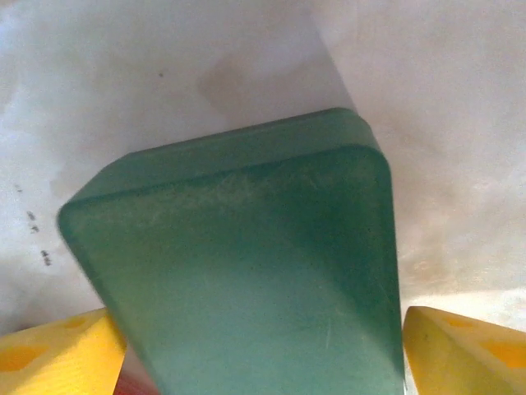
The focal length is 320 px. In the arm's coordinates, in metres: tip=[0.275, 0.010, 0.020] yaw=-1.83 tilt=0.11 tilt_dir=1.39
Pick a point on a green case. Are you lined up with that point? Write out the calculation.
Green case: pixel (246, 271)
Where the gripper would land: (265, 323)
Offset right in the image ≈ -0.002 m
Offset up in the image ≈ 0.028 m
Image right, in the arm's axes = (cos(yaw), sin(yaw)) = (cos(-1.83), sin(-1.83)) = (-0.256, -0.967)
Image up, in the arm's axes = (-sin(yaw), cos(yaw)) = (0.967, -0.256)
Move = offset right × image right + offset up × image up = -0.002 × (-0.256, -0.967) + 0.028 × (0.967, -0.256) = (0.028, -0.005) m
New position = tip + move = (0.275, 0.010) + (0.028, -0.005) = (0.303, 0.005) m
Distance to move = √(0.028² + (-0.005)²) = 0.028 m
Lined up (within 0.02 m)? 0.028 ≥ 0.02, so no
